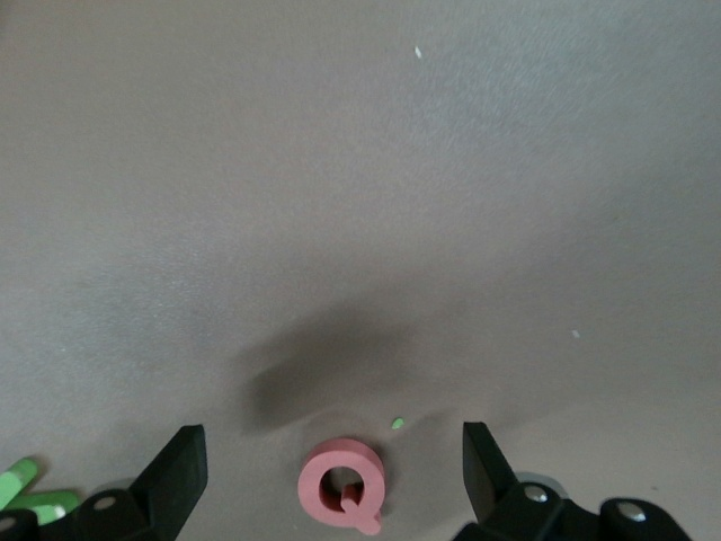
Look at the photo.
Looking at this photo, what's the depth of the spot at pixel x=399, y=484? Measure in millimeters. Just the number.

168

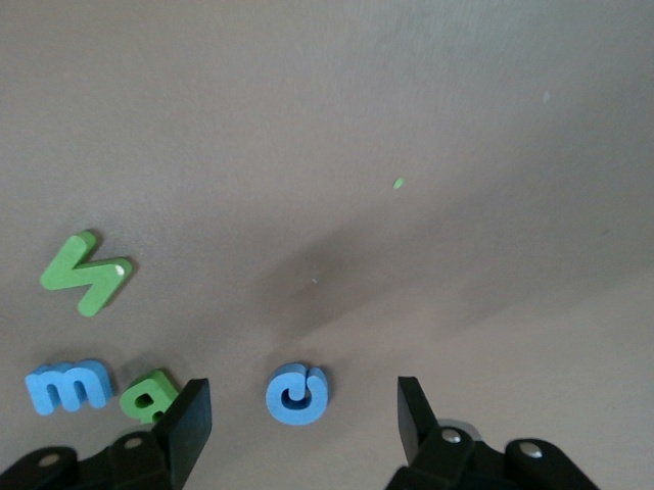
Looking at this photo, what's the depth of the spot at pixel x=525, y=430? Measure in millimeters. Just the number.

213

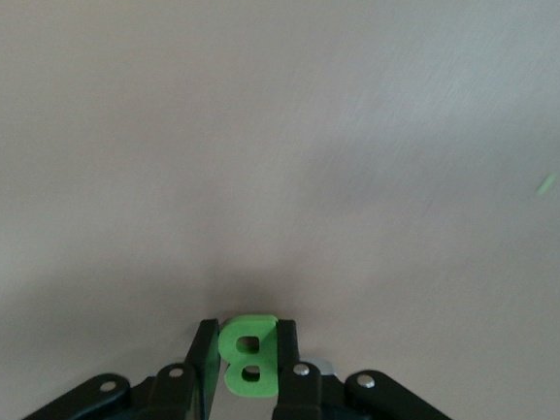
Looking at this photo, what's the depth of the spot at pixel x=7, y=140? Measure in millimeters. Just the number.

169

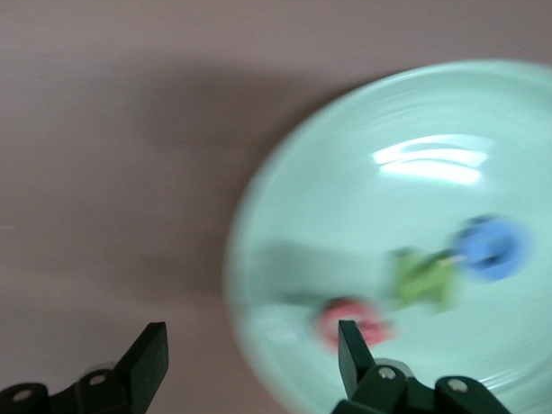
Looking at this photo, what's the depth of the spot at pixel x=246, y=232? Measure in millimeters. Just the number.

165

